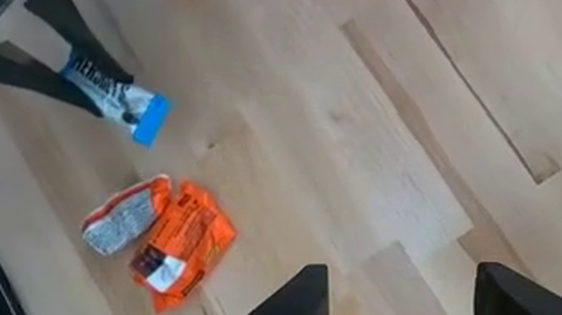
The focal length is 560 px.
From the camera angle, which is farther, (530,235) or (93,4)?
(93,4)

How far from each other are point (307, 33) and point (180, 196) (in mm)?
138

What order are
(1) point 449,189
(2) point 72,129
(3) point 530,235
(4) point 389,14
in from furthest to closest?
(2) point 72,129
(4) point 389,14
(1) point 449,189
(3) point 530,235

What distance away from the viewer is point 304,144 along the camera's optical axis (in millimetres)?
369

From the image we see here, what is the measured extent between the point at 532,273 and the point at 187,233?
0.727 ft

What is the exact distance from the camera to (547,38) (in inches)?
12.34

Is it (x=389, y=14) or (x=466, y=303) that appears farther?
(x=389, y=14)

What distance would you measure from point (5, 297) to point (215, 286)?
6.68 inches

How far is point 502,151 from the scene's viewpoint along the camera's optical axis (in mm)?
318

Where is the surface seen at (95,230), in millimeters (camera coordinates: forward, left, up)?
(404, 126, -51)

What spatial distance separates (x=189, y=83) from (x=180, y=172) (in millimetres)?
63

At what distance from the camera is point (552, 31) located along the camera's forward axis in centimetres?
31.3

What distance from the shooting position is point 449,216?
1.074 feet

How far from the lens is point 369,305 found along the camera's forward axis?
13.48 inches

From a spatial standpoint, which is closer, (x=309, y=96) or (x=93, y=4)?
(x=309, y=96)

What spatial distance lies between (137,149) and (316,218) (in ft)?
0.471

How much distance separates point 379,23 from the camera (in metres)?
0.356

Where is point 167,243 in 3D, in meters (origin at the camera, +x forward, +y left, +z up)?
(0.383, 0.074, -0.058)

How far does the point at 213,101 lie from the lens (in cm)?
39.9

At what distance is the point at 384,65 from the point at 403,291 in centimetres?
14.3

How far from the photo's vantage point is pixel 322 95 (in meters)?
0.367

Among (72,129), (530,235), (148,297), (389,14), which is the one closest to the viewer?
(530,235)

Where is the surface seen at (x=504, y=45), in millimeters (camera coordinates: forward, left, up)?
(323, -134, 68)
